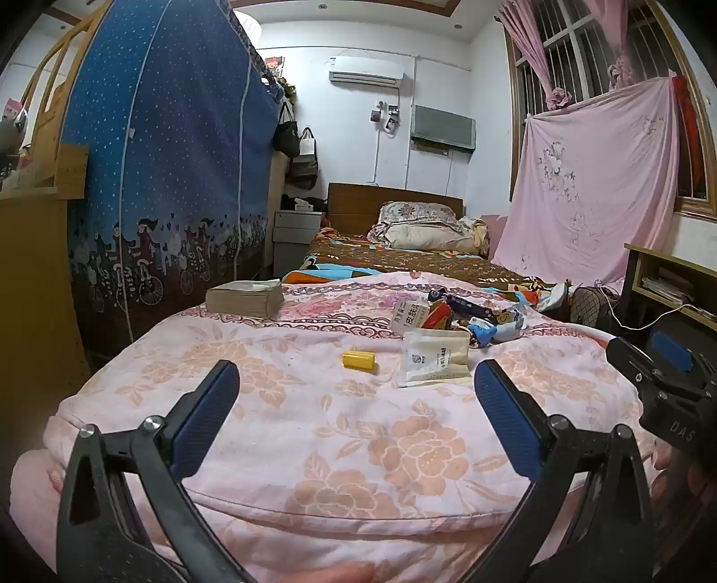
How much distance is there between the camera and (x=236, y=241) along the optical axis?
1.325 meters

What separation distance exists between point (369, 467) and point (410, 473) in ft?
0.077

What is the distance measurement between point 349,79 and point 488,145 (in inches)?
63.65

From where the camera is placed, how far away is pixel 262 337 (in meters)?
0.270

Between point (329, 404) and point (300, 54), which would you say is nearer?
point (329, 404)

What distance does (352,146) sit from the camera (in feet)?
8.634

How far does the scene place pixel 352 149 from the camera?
2637mm

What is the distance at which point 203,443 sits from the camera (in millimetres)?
69

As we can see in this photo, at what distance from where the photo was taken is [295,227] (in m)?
2.356

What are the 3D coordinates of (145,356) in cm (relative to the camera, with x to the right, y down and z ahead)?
(-19.4, 6.6, 19.7)

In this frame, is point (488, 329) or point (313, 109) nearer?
point (488, 329)

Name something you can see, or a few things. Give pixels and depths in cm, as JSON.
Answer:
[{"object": "blue-white wrapper", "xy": [486, 332], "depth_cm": 26.6}, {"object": "pink floral quilt", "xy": [359, 440], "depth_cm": 14.8}, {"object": "thick book", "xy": [244, 298], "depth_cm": 34.0}, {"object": "blue fabric wardrobe", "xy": [170, 157], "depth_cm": 67.2}, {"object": "red wrapper", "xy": [437, 314], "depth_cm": 26.7}, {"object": "dark wrapper", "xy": [466, 305], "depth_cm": 36.3}]

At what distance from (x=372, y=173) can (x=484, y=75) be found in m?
1.771

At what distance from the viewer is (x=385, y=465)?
129mm

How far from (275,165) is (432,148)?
167.7 cm

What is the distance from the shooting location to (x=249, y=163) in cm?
138.2

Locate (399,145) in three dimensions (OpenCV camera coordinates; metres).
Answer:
(0.491, -1.495, 2.636)

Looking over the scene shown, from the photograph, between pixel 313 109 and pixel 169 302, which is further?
pixel 313 109
